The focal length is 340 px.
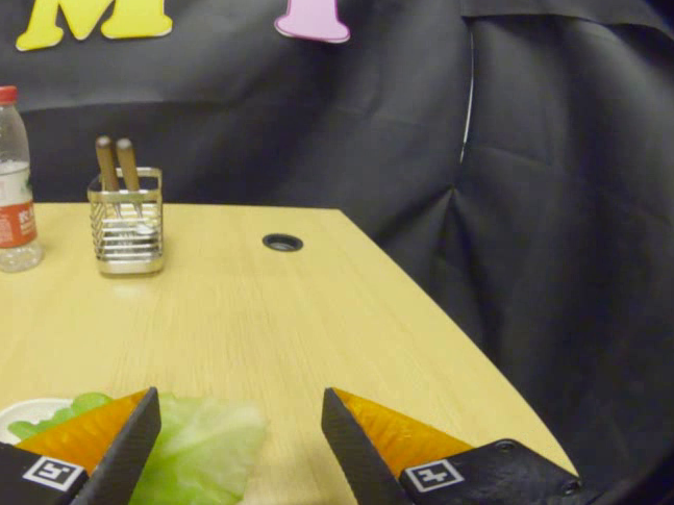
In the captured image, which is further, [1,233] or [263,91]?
[263,91]

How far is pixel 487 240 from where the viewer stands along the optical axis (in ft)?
2.512

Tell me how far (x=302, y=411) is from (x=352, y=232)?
0.394 m

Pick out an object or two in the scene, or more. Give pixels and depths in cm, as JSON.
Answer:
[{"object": "white tray", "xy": [31, 410], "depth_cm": 11.5}, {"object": "light wood worktop", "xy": [224, 325], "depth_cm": 27.7}]

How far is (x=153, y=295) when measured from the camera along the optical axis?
28.9 cm

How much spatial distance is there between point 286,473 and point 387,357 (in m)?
0.151

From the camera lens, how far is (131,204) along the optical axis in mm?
300

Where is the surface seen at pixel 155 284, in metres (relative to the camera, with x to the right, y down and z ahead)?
(-0.183, 0.039, 0.306)

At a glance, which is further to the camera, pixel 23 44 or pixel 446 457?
pixel 23 44

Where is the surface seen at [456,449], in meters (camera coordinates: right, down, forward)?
(0.048, 0.078, 0.093)

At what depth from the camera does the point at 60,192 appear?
20.11 inches

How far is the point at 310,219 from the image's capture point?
59.0 cm

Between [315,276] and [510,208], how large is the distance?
548mm

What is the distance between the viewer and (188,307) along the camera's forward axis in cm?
28.6

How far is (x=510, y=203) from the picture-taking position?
0.693 m

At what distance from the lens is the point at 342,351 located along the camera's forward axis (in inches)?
11.04

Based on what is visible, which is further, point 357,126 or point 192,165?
point 357,126

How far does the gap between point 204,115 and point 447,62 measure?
60.7cm
